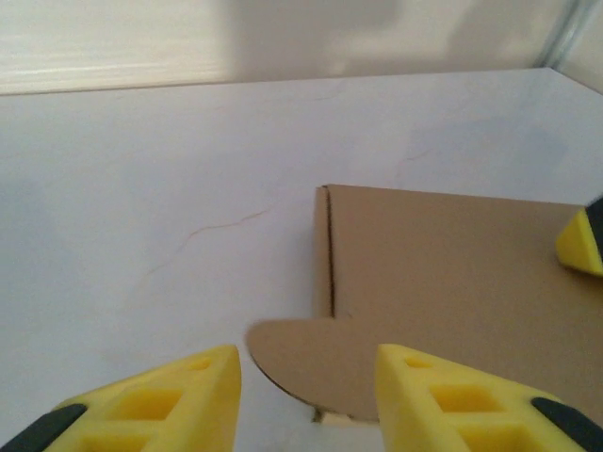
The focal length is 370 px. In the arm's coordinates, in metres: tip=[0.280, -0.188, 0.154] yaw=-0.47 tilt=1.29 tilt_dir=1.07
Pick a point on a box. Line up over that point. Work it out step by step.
Box: at (452, 273)
Where the gripper would land: below the image
Offset right in the image ≈ 0.096 m
Offset up in the image ≈ 0.100 m
Image right, in the arm's axes = (cos(yaw), sin(yaw)) = (cos(-0.47), sin(-0.47)) = (0.892, -0.453)
Image up, in the arm's axes = (-sin(yaw), cos(yaw)) = (0.453, 0.892)
Move = offset right × image right + offset up × image up = 0.096 × (0.892, -0.453) + 0.100 × (0.453, 0.892) = (0.131, 0.046) m
Goal = tip + move = (0.280, -0.188) + (0.131, 0.046) = (0.411, -0.142) m
Distance to move = √(0.131² + 0.046²) = 0.139 m
Lined up before the move (within 0.02 m)? 0.139 ≥ 0.02, so no
